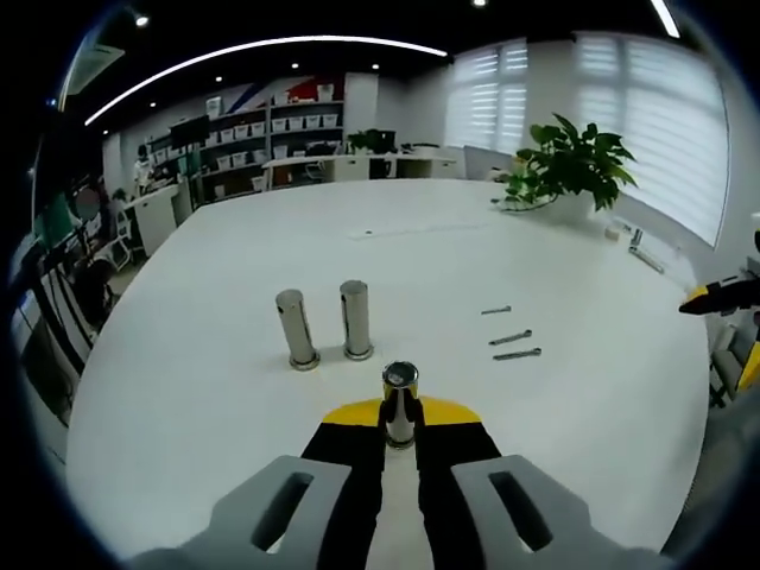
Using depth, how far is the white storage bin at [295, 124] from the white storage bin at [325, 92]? about 908 millimeters
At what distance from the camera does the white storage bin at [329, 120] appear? about 4012 millimeters
